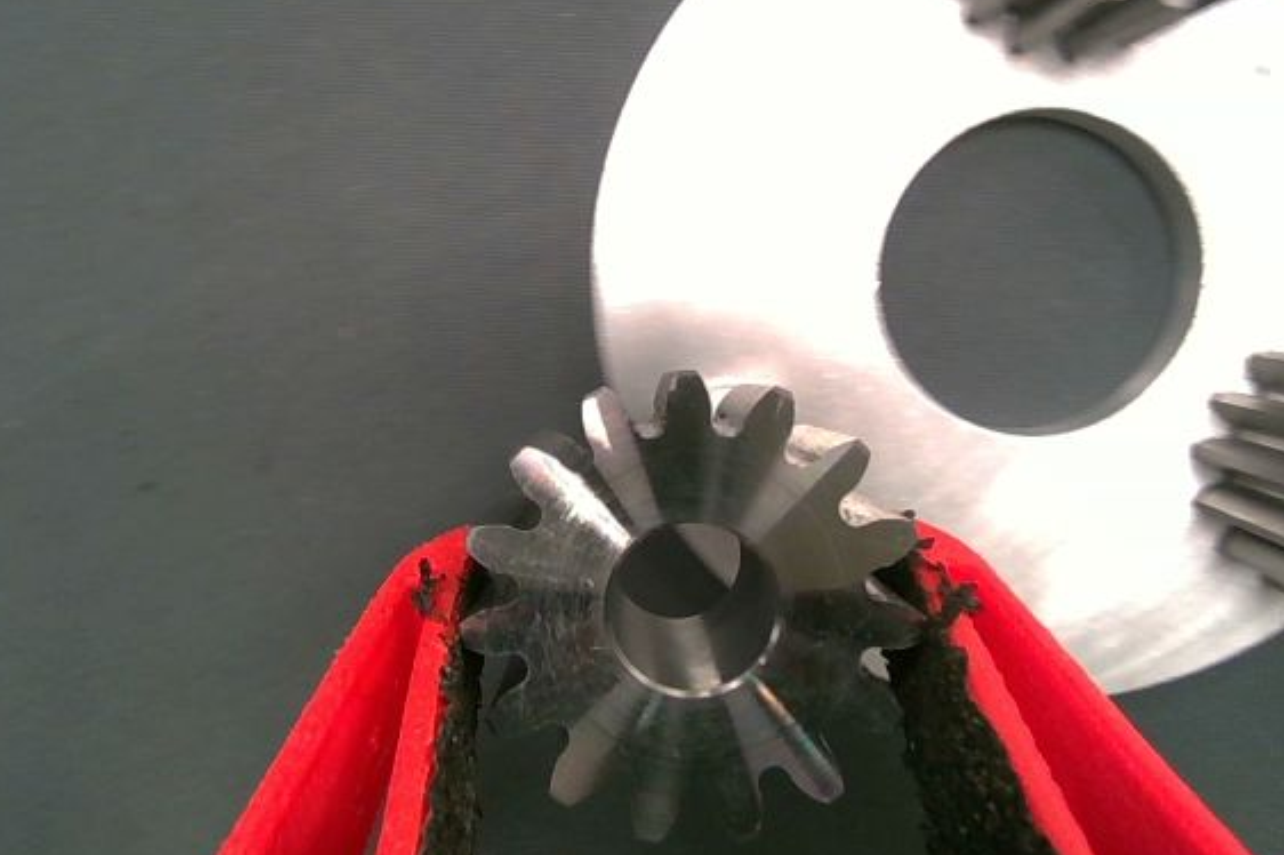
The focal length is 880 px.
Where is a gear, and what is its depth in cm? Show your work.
Location: (748, 611)
Edges: (578, 800), (794, 416)
Size in the image = √((794 − 578)² + (800 − 416)²) = 441 px
Actual size ≈ 4.0 cm
Depth = focal length × actual size / size in the image = 880 × 4.0 / 441 = 8.0 cm
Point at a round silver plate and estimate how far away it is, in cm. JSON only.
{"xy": [814, 67], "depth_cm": 13.2}
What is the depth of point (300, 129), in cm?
14.3
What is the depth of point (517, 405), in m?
0.14
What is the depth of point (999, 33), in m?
0.13
